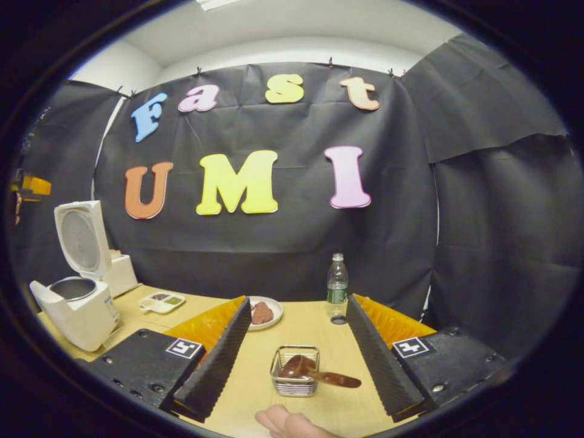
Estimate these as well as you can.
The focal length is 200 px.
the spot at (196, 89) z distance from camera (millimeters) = 813
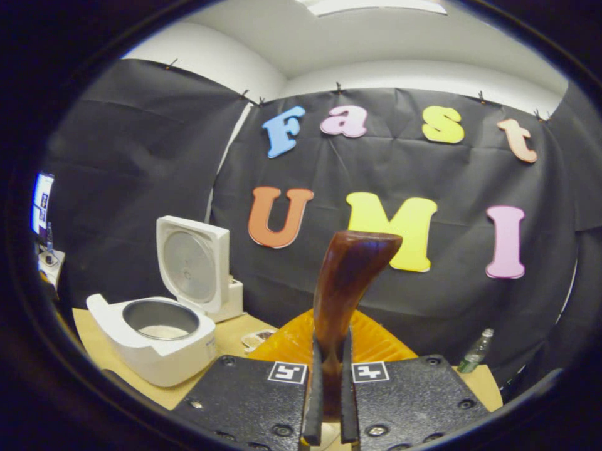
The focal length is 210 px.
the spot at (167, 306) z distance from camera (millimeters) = 404
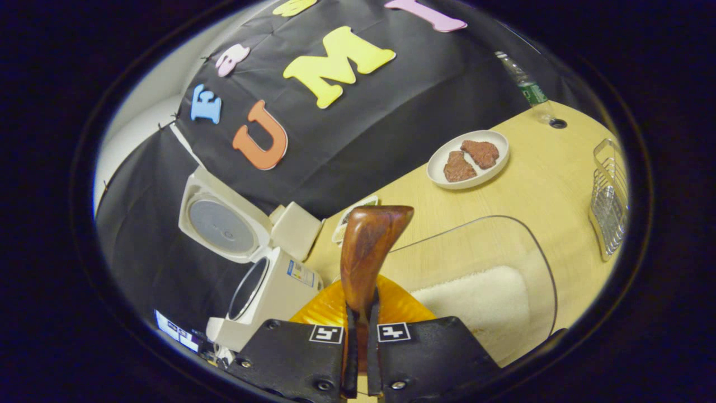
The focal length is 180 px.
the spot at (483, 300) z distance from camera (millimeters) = 138
